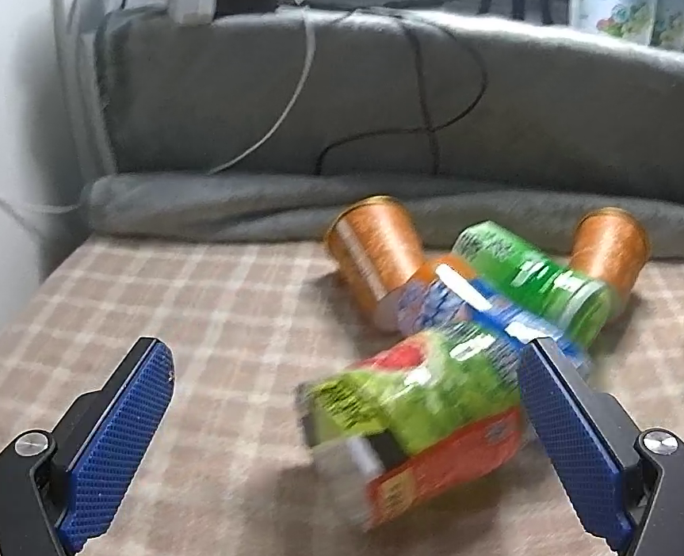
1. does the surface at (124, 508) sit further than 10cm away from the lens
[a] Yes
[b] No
a
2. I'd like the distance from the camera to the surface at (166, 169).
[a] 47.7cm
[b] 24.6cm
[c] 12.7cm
a
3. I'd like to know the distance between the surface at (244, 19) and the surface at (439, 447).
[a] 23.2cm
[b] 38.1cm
b
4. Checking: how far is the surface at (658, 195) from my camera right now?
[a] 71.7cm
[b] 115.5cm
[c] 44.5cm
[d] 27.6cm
c
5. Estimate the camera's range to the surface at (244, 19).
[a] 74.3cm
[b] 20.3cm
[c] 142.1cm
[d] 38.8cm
d
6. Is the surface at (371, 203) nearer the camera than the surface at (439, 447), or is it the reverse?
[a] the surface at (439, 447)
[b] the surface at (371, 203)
a
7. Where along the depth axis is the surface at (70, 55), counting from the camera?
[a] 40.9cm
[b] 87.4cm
a
